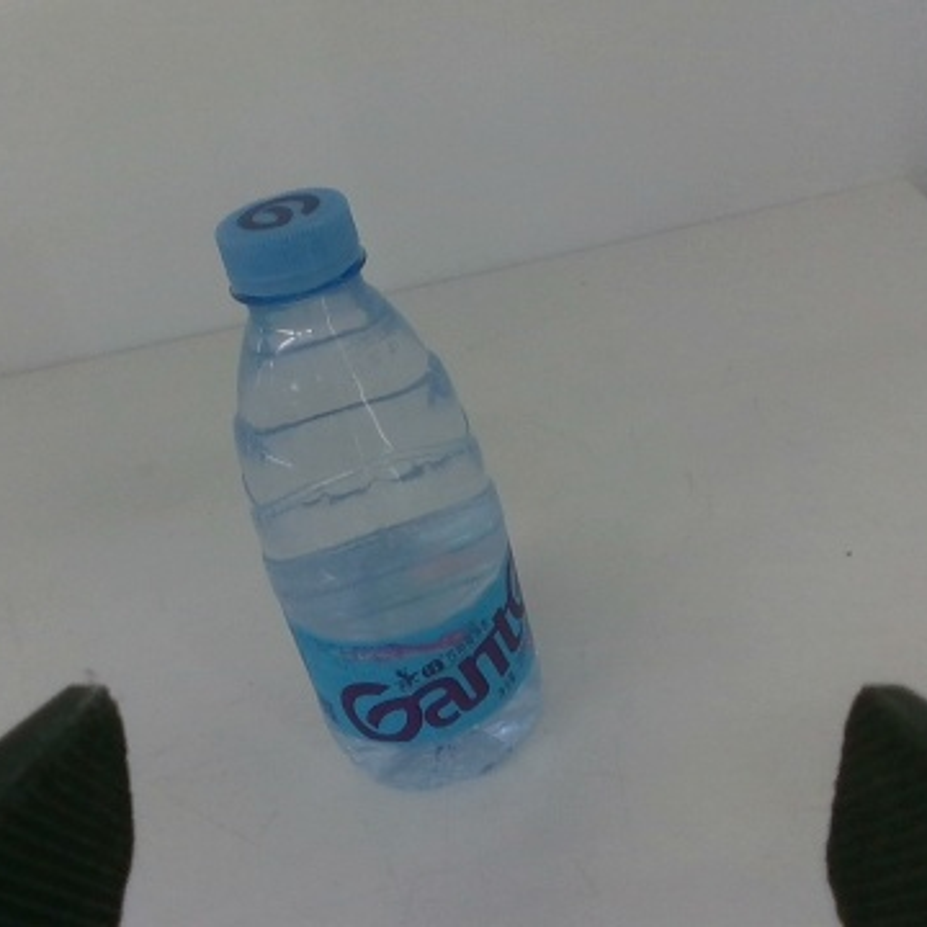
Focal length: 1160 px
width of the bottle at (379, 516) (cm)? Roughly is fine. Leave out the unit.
6
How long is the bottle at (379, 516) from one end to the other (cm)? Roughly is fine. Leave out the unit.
16
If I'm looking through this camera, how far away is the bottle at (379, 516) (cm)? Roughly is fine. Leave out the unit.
28
